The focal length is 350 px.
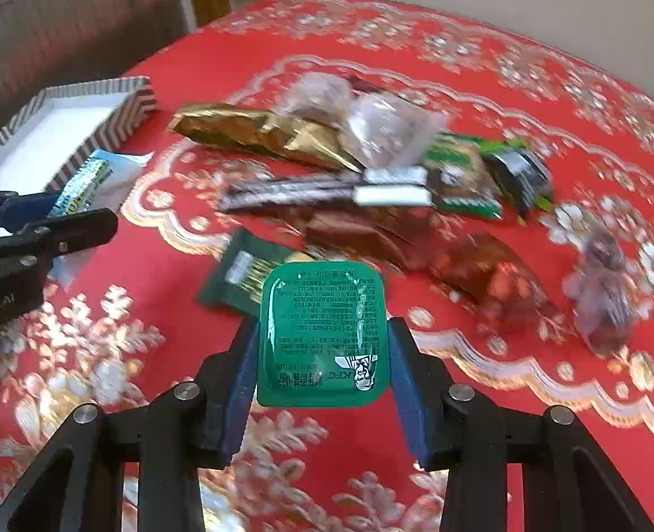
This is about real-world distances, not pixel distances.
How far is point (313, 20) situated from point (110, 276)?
462mm

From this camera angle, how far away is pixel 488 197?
21.5 centimetres

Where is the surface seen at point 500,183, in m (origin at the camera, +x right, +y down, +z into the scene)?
(0.120, -0.055, 0.215)

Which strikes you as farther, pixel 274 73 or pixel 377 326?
pixel 274 73

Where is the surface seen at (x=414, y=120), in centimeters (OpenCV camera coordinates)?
(6.1, -9.9, 22.0)

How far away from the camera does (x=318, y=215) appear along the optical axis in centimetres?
20.4

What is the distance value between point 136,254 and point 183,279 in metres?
0.045

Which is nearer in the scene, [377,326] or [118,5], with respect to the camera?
[377,326]

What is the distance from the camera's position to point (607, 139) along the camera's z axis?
0.922ft

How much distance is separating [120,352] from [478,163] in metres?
0.263

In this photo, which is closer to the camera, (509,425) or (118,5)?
(509,425)

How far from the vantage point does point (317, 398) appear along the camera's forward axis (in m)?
0.107

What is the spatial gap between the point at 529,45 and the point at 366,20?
27.1cm

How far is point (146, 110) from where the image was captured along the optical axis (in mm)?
292

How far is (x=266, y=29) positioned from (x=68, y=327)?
45.9 cm

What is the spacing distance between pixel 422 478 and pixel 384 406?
42mm

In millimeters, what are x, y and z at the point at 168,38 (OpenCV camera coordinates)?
(-359, -508, 604)

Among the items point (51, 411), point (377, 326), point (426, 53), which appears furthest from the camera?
point (426, 53)

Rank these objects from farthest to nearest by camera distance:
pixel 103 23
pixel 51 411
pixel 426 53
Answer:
pixel 103 23 → pixel 426 53 → pixel 51 411

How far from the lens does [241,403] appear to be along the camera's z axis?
0.271 ft

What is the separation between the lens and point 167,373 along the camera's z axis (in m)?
0.170

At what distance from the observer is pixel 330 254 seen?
0.209 metres

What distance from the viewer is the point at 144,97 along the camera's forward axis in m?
0.281
